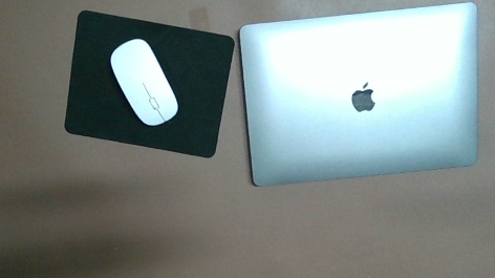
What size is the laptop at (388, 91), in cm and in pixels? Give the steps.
Real size ≈ 29.9 cm
Edge pixels: (246, 106), (476, 83)
Apparent size = √((476 − 246)² + (106 − 83)²) = 231 px
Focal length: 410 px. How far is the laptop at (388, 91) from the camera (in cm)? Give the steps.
Distance = focal length × real size / apparent size = 410 × 29.9 / 231 = 53.1 cm
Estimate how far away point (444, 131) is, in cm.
53.3
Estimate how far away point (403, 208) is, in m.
0.555
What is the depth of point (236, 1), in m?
0.517
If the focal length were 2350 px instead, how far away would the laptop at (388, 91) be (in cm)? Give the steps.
Distance = focal length × real size / apparent size = 2350 × 29.9 / 231 = 304.2 cm
